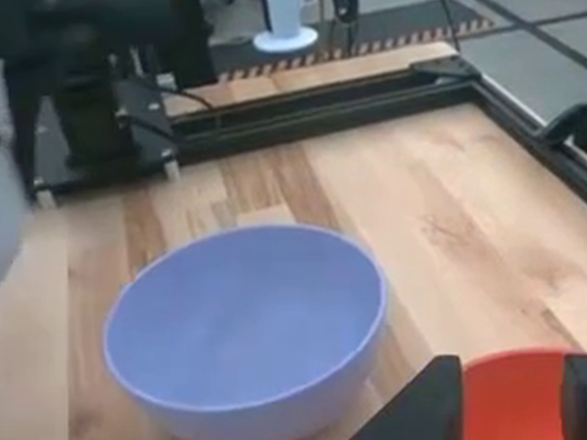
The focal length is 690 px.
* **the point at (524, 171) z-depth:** 0.588 m
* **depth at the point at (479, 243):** 0.515 m
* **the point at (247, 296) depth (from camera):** 0.450 m
